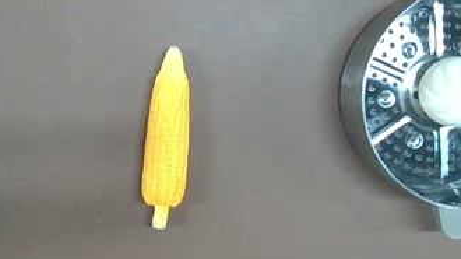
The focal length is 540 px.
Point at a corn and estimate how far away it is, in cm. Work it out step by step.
Pixel: (164, 178)
Opposite edges: (159, 229), (177, 48)
Span in the image = √((177 - 159)² + (229 - 48)²) = 182 px
Real span ≈ 20.8 cm
Depth = focal length × real span / span in the image = 540 × 20.8 / 182 = 61.7 cm
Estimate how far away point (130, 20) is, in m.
0.616
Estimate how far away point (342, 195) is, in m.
0.642
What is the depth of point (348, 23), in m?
0.613
